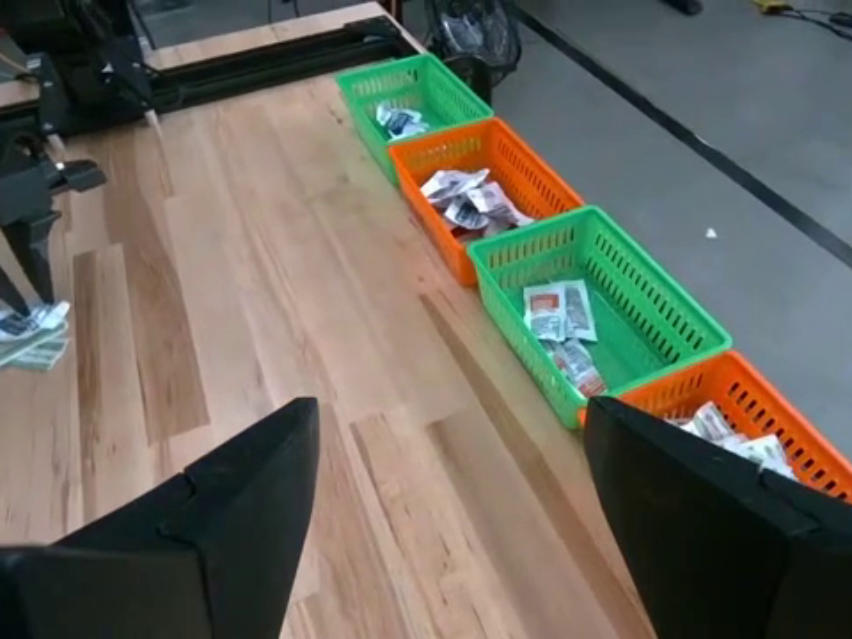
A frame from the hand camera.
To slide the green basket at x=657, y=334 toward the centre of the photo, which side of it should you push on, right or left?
Right

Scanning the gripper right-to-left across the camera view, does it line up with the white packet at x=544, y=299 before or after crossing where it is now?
Before

